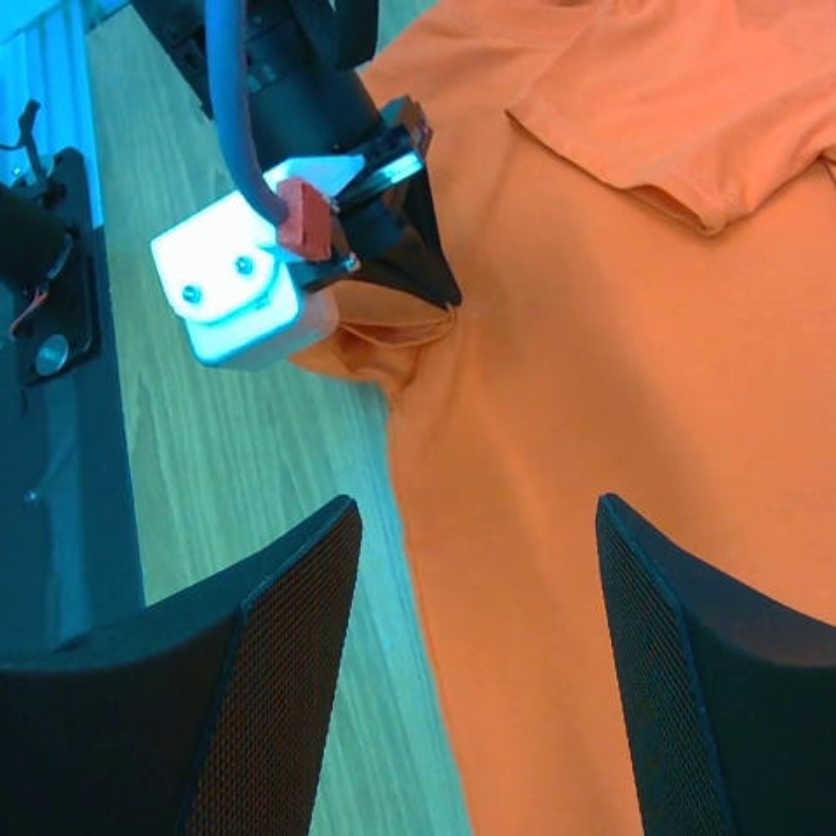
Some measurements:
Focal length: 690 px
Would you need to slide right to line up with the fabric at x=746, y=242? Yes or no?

Yes.

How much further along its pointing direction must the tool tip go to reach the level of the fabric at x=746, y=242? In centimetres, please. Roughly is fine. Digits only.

19

